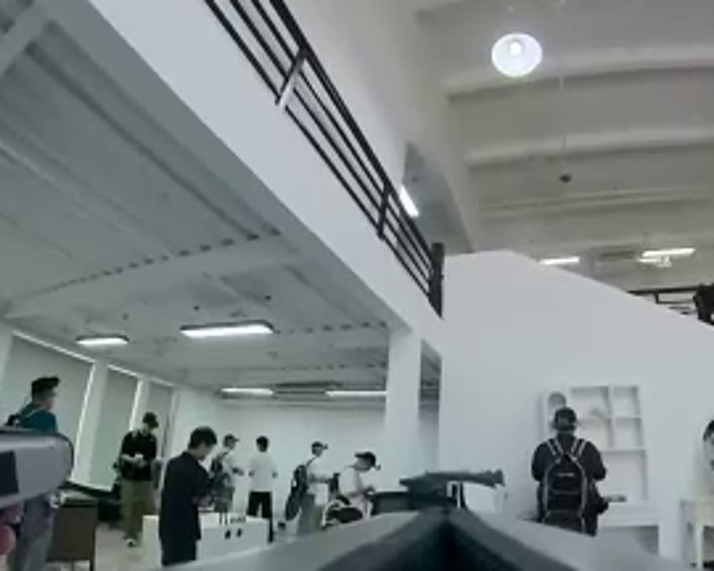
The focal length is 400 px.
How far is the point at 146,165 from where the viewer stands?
8.228 ft

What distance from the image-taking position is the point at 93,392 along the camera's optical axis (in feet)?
21.94

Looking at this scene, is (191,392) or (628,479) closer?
(628,479)

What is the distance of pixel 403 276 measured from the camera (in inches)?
155.67

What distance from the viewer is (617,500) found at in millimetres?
3039

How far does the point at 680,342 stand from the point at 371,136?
4.12 m

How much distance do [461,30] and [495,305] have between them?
399.7cm

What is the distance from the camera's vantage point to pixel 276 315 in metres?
4.71

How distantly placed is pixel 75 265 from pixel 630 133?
834.6 cm

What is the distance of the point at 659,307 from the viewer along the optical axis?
3.71 m

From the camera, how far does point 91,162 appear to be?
252.1 cm

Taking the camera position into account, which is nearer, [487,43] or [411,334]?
[411,334]

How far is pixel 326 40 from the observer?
11.261 ft

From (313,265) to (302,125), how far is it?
1216mm

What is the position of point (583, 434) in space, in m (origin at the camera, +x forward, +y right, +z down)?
(3.461, 2.266, 1.535)

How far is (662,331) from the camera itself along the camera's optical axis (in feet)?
11.76

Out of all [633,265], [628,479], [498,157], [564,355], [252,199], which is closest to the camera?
[252,199]

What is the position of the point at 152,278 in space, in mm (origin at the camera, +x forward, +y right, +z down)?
(3755, -1956, -78)

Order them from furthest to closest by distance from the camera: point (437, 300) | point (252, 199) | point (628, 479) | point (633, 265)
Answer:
point (633, 265), point (437, 300), point (628, 479), point (252, 199)

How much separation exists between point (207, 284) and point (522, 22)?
17.391ft

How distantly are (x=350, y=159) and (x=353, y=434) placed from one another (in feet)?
16.54

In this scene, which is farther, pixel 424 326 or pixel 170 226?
pixel 424 326

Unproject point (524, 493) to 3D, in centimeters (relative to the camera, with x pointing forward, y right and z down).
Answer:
(352.4, 166.1, 214.9)
